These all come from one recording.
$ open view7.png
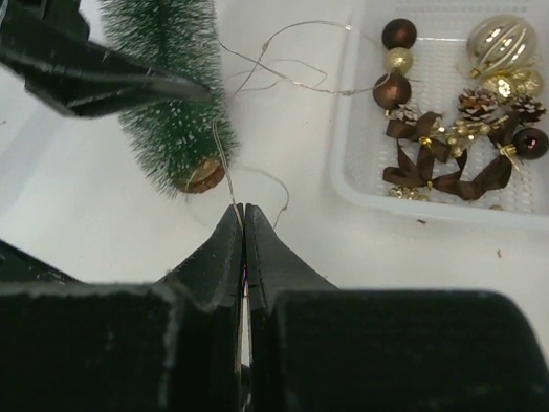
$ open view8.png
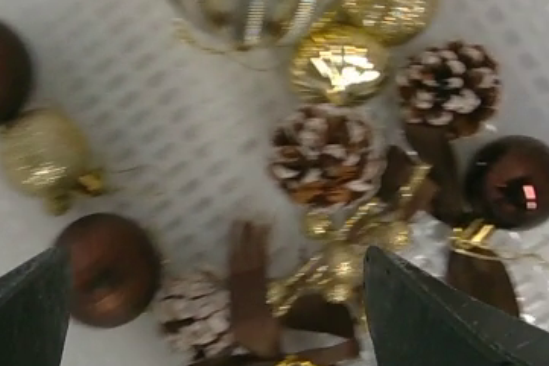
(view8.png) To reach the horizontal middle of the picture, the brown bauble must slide right.
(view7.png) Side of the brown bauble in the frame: right.
